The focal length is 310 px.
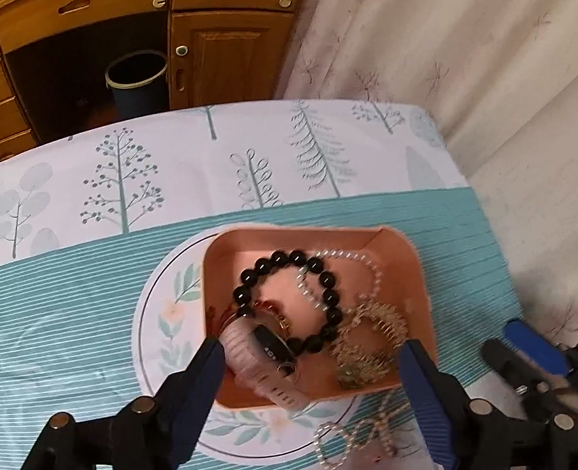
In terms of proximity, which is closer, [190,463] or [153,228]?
[190,463]

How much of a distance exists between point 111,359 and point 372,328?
22.4cm

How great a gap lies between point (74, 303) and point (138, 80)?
1035 millimetres

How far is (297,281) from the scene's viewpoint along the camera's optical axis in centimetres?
26.4

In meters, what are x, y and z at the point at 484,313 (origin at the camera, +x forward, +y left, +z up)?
(0.301, -0.227, -0.088)

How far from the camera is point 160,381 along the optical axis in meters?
0.207

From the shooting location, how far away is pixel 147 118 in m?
0.304

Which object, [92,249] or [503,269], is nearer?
[92,249]

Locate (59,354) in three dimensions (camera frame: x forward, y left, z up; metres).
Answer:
(0.192, 0.194, -0.092)

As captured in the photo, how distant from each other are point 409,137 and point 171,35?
27.00 inches

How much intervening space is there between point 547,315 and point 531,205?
0.152 meters

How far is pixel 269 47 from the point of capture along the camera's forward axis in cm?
79.8

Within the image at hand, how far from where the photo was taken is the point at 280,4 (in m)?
0.660

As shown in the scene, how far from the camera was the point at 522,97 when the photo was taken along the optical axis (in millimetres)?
285

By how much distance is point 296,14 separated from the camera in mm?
711

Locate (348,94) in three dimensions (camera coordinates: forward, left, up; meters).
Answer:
(0.627, -0.127, 0.314)

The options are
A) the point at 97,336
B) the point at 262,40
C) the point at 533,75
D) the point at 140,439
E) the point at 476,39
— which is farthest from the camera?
the point at 262,40

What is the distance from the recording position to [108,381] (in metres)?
0.196

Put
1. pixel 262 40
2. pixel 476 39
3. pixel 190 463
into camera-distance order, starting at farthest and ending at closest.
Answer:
pixel 262 40 > pixel 476 39 > pixel 190 463

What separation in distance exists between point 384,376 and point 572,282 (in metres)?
0.281

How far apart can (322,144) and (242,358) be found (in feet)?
0.818

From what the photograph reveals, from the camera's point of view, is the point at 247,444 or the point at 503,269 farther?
the point at 503,269

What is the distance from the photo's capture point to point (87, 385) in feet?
0.620
